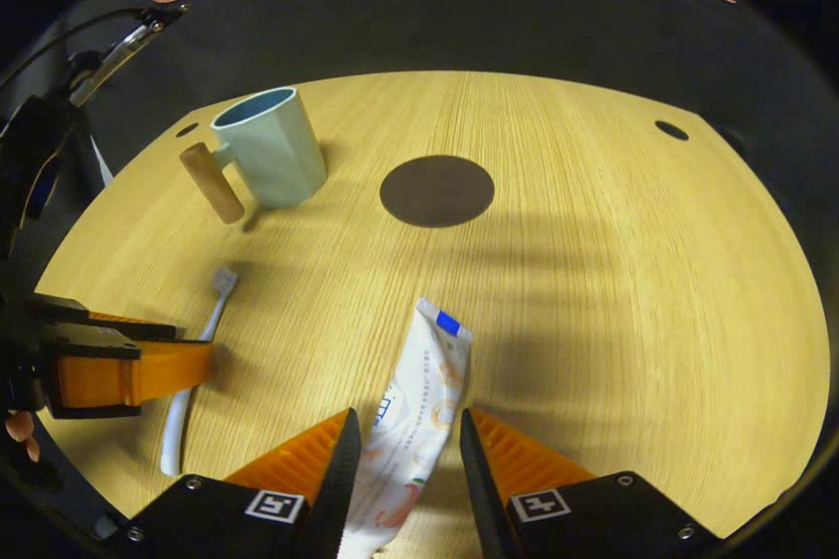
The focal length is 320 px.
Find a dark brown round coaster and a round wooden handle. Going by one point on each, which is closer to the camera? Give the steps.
Dark brown round coaster: at (437, 191), depth ~ 26.0 cm
Round wooden handle: at (213, 184), depth ~ 20.7 cm
Depths: 20.7 < 26.0
Answer: round wooden handle
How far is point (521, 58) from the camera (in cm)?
35.3
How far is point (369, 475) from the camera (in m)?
0.135
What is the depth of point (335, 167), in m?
0.301
